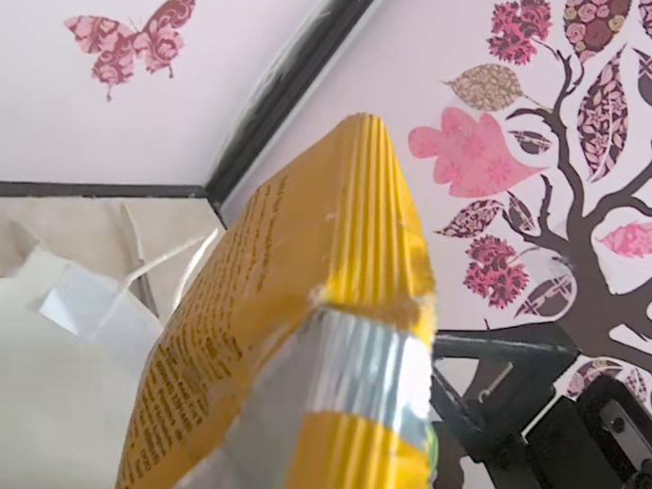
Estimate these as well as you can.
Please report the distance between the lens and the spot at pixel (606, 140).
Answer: 75.8 cm
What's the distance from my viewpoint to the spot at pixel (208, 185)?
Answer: 109.5 cm
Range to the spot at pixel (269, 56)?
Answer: 96.9 cm
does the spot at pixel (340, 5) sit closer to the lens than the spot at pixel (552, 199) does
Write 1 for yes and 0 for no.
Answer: 0
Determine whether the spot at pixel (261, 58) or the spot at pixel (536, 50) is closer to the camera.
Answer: the spot at pixel (536, 50)
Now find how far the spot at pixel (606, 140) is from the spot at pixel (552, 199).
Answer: 8.7 cm
